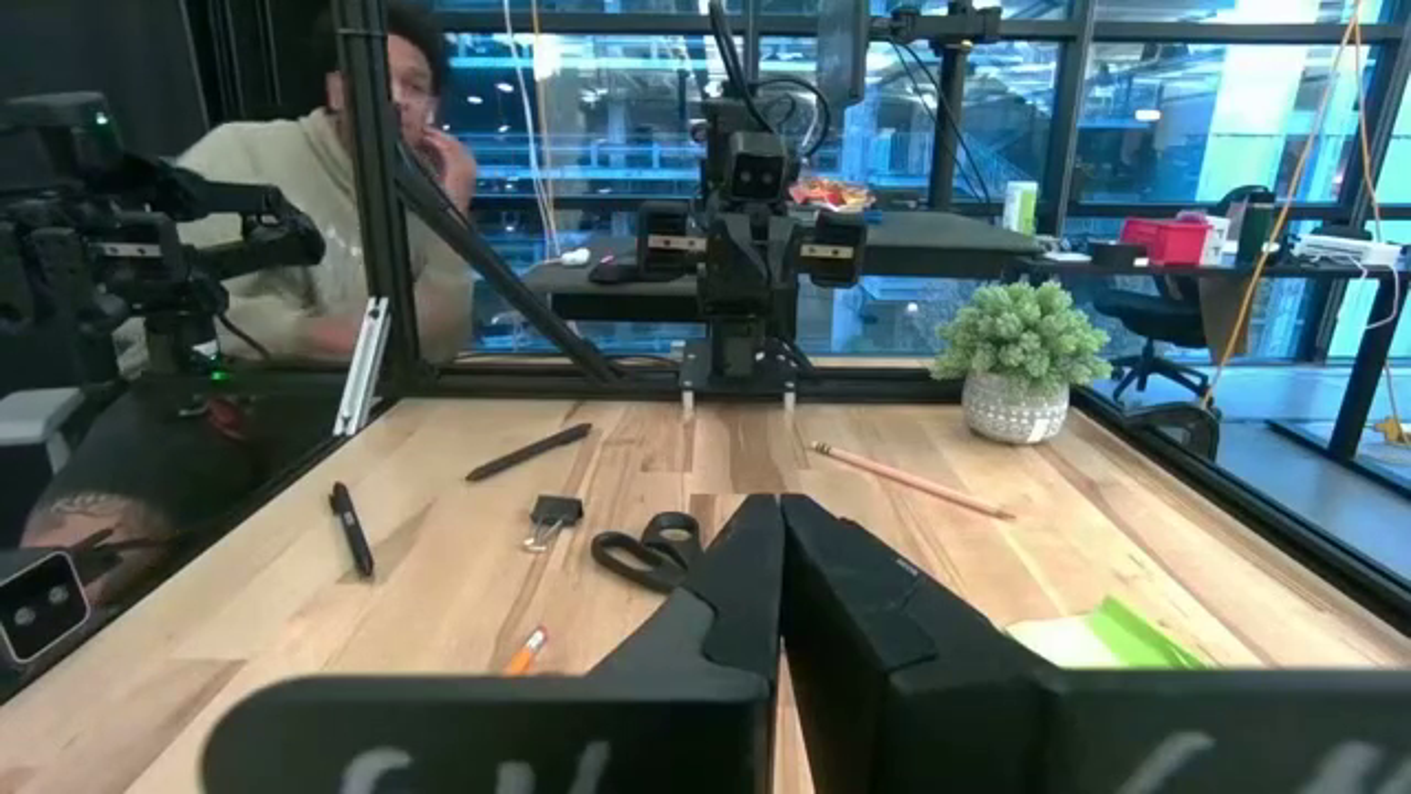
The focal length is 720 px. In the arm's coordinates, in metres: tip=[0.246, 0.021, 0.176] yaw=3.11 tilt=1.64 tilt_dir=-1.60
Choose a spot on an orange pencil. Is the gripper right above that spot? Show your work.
Orange pencil: pixel (536, 636)
Going straight down, the gripper lands: below the image
Error right in the image ~ -0.109 m
Error up in the image ~ 0.230 m
Image right, in the arm's axes = (cos(yaw), sin(yaw)) = (cos(3.11), sin(3.11)) = (-1.000, 0.032)
Image up, in the arm's axes = (-sin(yaw), cos(yaw)) = (-0.032, -1.000)
Move = error right * image right + error up * image up = -0.109 * (-1.000, 0.032) + 0.230 * (-0.032, -1.000) = (0.102, -0.233) m
Target = tip + move = (0.246, 0.021) + (0.102, -0.233) = (0.348, -0.212) m
Distance to move = sqrt(0.102**2 + (-0.233)**2) = 0.254 m
Lined up (within 0.02 m)? 0.254 >= 0.02, so no
